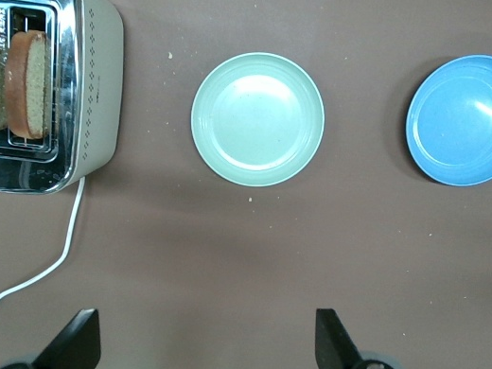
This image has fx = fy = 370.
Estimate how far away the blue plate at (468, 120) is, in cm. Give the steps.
Real size ≈ 19.9 cm
Opposite edges: (468, 56), (468, 185)
Apparent size = 185 - 56 = 129 px
Depth = focal length * real size / apparent size = 370 * 19.9 / 129 = 57.1 cm
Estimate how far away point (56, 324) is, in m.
0.635
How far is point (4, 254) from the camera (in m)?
0.605
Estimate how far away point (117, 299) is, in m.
0.628
